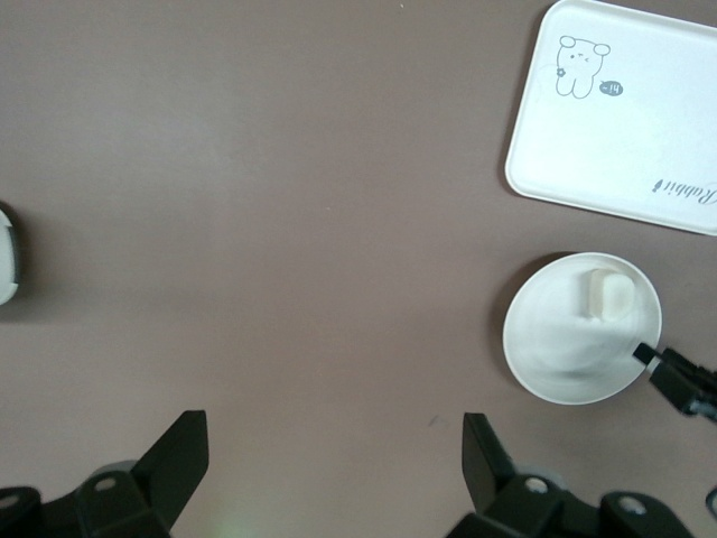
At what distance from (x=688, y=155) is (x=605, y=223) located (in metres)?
0.121

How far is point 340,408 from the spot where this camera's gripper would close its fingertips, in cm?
43.4

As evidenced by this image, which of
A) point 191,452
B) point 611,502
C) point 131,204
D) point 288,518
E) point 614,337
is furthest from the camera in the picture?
point 288,518

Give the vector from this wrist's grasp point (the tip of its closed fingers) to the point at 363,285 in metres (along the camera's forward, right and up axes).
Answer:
(0.384, 0.012, 0.048)

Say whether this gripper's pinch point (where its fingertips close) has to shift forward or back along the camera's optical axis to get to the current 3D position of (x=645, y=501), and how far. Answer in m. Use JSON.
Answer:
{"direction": "back", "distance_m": 0.070}

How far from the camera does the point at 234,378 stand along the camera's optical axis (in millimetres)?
570

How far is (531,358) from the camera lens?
0.567 metres

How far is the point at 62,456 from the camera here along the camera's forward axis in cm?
58.9

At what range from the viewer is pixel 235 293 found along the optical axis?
54.7 cm

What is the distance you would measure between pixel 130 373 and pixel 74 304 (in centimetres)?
11.3

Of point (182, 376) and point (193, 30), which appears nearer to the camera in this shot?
point (193, 30)

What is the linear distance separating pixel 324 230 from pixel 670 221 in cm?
43.1

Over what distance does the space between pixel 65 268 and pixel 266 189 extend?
272 mm

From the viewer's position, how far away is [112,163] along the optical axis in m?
0.514

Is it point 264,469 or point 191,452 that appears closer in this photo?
point 191,452

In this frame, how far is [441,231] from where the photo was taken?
537mm

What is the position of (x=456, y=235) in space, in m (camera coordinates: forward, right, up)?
(0.538, 0.117, 0.047)

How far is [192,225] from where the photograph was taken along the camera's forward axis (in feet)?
1.738

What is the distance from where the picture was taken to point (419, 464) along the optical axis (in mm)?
601

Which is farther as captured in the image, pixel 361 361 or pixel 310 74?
pixel 361 361

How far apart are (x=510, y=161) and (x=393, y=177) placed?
5.50 inches

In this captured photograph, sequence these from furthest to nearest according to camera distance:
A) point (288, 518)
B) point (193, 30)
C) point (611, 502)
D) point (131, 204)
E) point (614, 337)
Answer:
point (288, 518) > point (614, 337) > point (131, 204) > point (193, 30) > point (611, 502)

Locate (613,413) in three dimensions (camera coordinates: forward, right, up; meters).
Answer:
(0.592, 0.345, -0.191)

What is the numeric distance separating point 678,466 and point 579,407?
0.577ft

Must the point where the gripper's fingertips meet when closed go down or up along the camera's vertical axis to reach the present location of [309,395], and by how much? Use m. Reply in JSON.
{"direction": "down", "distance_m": 0.099}

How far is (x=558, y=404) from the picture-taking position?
1.927 feet

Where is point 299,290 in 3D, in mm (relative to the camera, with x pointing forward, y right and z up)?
(548, -79, -21)
